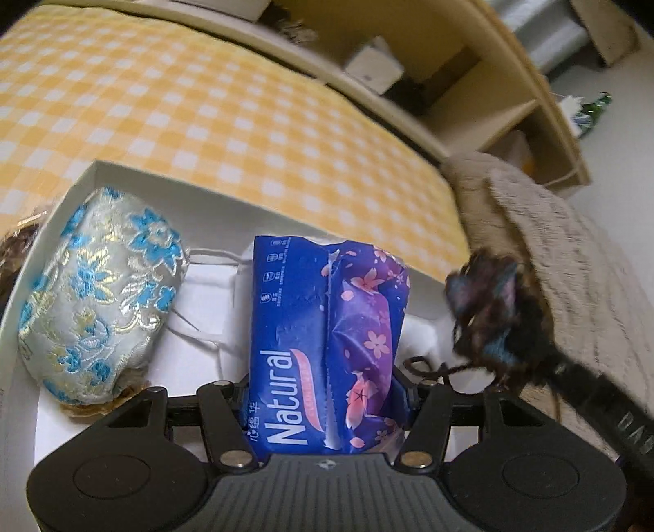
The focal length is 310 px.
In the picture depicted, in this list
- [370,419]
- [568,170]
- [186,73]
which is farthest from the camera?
[568,170]

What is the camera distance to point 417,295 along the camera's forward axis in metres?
0.258

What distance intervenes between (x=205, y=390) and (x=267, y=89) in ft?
1.190

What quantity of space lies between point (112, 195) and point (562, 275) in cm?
47.7

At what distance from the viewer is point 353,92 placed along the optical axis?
0.436 metres

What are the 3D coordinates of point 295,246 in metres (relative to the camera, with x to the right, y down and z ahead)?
(-0.014, -0.023, 0.138)

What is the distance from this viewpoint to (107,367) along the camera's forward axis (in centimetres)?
8.5

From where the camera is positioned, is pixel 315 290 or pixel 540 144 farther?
pixel 540 144

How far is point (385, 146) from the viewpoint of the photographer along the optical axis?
16.69 inches

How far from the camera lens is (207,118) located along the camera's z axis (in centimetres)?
23.4

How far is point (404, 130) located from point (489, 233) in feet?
0.832

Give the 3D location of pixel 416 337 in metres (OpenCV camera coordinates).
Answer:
(0.084, 0.037, 0.275)

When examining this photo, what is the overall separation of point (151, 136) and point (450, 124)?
66.0 centimetres

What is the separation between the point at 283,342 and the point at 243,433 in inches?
1.95

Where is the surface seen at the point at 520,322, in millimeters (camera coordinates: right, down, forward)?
(110, 14, 147)

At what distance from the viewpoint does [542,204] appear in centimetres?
37.3

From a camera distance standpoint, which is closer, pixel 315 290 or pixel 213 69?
pixel 315 290

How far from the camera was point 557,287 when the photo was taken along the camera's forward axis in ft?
1.078

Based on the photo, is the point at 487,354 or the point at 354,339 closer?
the point at 354,339

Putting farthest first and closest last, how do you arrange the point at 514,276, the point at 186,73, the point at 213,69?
the point at 213,69 > the point at 186,73 > the point at 514,276

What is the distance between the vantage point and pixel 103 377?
85 mm

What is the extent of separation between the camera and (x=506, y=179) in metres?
0.419

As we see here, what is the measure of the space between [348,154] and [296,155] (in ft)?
0.290
